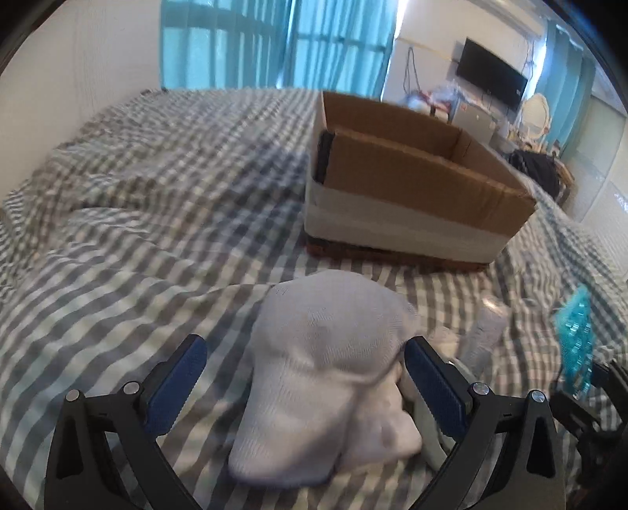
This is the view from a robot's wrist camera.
Q: The spot at (254, 228): more than 400 mm from the lens or not? Write 1 for yes and 0 for no.
A: 0
Q: The spot at (387, 161): more than 300 mm from the lens or not? Write 1 for yes and 0 for no.
A: 0
Q: The spot at (186, 151): more than 400 mm from the lens or not? Write 1 for yes and 0 for no.
A: 0
Q: The spot at (160, 397): more than 40 mm from the lens or not? Write 1 for yes and 0 for no.
A: 1
Q: The spot at (215, 258): more than 90 mm from the lens or not? Write 1 for yes and 0 for no.
A: 1
Q: The spot at (148, 346): more than 80 mm from the lens or not? Write 1 for yes and 0 for no.
A: 1
Q: Depth of the spot at (465, 157) from the viewer? Reply in plain English.
A: It's 257 mm away.
Q: I'm wondering how far the spot at (387, 161) is from the spot at (148, 346). Reply in plain English.
A: About 184 mm, straight-line.
